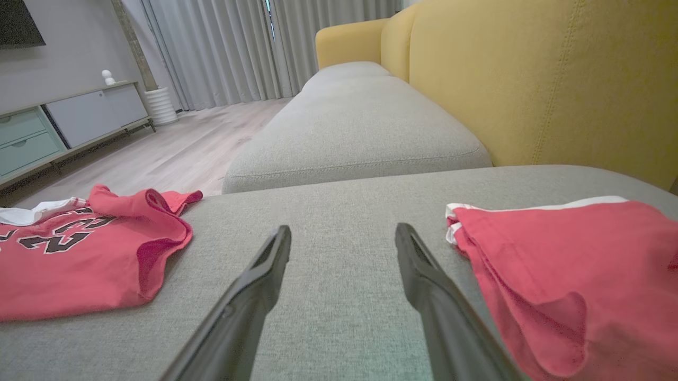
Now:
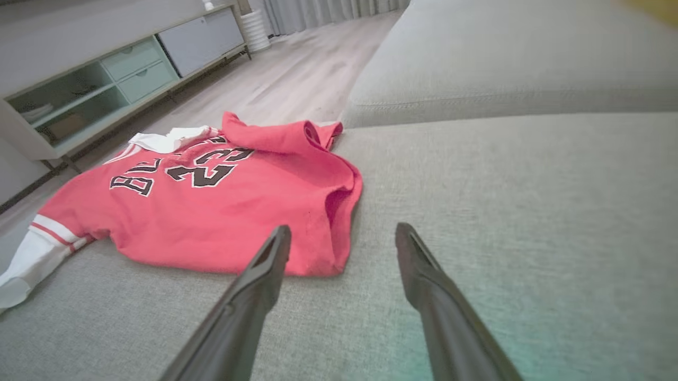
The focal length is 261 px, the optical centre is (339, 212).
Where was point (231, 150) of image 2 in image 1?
[93, 219]
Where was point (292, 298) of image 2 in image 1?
[106, 326]
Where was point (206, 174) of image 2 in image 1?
[61, 242]
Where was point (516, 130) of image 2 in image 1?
[318, 191]
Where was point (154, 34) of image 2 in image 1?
[41, 104]
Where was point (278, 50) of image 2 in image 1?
[186, 124]
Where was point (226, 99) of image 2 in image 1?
[123, 170]
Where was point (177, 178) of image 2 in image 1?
[29, 246]
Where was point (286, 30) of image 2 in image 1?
[195, 106]
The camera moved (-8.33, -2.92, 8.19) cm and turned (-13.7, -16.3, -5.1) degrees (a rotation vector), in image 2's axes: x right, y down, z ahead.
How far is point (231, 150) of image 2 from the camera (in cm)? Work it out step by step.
In image 1: (93, 219)
Lens distortion: too large to triangulate
Depth ≈ 32.8 cm
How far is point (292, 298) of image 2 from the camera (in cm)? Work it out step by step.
In image 1: (106, 326)
Lens distortion: too large to triangulate
Depth ≈ 14.6 cm
